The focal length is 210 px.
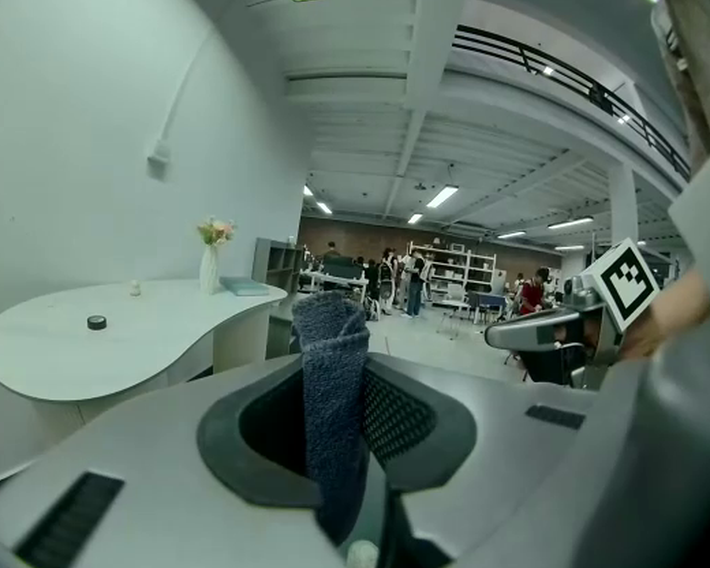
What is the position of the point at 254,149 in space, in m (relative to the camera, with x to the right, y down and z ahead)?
(-0.728, -0.983, 1.204)

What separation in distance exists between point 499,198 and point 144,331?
4922 millimetres

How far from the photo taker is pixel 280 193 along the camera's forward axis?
1.797 metres

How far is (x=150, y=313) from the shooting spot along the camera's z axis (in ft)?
1.430

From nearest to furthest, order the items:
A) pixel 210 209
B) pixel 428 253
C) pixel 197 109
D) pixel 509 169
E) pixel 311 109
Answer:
pixel 197 109 < pixel 210 209 < pixel 311 109 < pixel 509 169 < pixel 428 253

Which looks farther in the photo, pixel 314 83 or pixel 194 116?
pixel 314 83

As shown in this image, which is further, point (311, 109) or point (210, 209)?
point (311, 109)

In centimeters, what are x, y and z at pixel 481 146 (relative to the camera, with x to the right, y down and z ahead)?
(171.0, -171.5, 214.6)

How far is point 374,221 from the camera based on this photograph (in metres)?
5.143

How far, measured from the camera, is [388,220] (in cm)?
510.2

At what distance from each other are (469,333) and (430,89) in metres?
4.519

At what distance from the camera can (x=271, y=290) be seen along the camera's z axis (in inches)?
41.96

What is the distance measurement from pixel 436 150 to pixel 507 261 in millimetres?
4351

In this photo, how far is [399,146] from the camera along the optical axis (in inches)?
97.83

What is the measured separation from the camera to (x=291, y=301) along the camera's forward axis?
2.096 metres

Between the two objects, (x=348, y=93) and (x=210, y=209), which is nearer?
(x=210, y=209)

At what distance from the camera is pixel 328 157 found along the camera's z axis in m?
3.042

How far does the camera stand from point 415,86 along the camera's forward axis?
3.838ft

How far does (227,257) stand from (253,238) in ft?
1.123

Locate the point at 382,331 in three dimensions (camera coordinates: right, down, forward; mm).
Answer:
(526, 884, 3874)

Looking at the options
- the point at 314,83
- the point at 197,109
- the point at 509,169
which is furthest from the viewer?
the point at 509,169

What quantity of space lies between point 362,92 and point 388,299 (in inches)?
166.17

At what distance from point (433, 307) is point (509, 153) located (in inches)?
196.85
